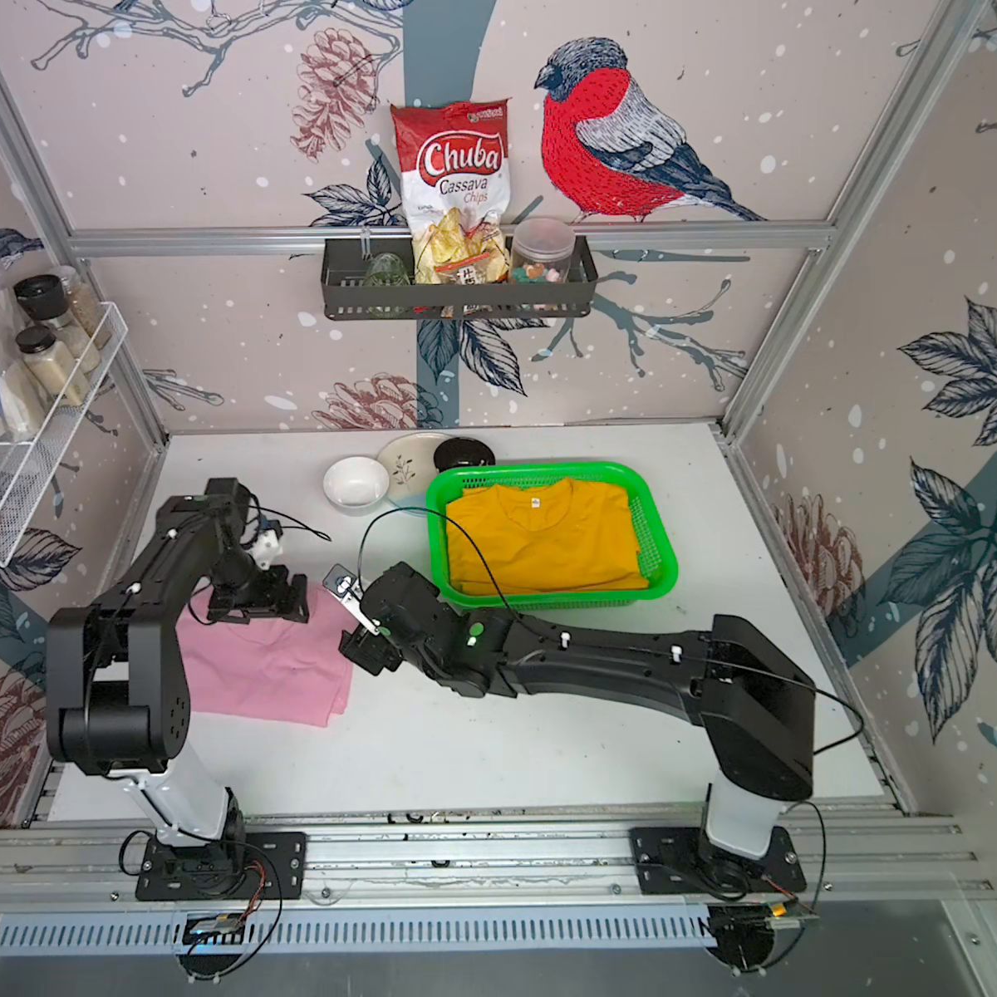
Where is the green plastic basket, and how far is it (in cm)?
(658, 563), 94.7 cm
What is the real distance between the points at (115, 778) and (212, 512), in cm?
26.6
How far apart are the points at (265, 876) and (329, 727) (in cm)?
19.0
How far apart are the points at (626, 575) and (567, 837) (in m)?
0.387
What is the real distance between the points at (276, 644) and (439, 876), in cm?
38.4
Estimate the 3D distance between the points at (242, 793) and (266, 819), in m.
0.048
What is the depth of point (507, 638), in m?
0.581
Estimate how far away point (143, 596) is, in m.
0.512
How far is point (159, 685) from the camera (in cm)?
47.3
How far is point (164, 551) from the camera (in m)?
0.579
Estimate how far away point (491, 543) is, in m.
1.019
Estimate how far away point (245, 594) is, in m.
0.779
